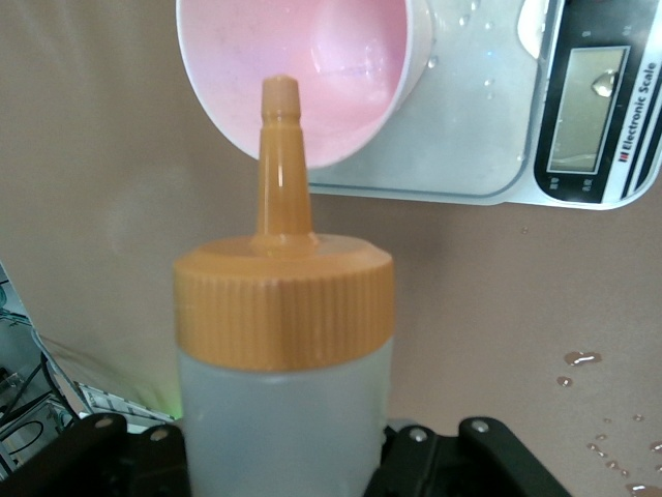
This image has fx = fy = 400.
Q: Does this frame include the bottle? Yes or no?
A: yes
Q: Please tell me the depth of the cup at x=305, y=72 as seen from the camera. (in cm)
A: around 18.6 cm
